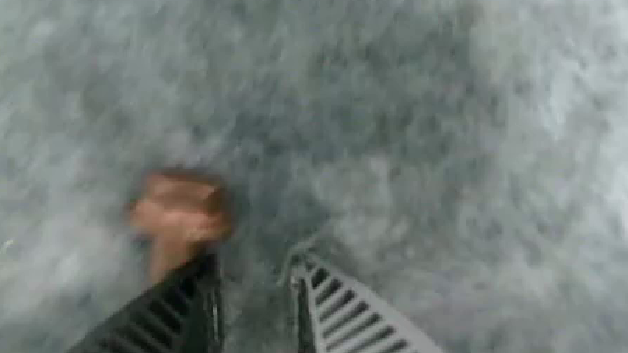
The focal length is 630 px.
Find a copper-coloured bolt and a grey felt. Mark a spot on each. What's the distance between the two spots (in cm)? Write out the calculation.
Copper-coloured bolt: at (179, 212), depth ≈ 11.0 cm
Grey felt: at (425, 48), depth ≈ 11.1 cm
Offset across the image ≈ 5.2 cm
Depth offset = 11.1 - 11.0 = 0.1 cm
Straight-line distance = √(offset across the image² + depth offset²) = √(5.2² + 0.1²) = 5.2 cm
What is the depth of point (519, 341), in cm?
11.4
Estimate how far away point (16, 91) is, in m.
0.122
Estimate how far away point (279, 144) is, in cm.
11.6
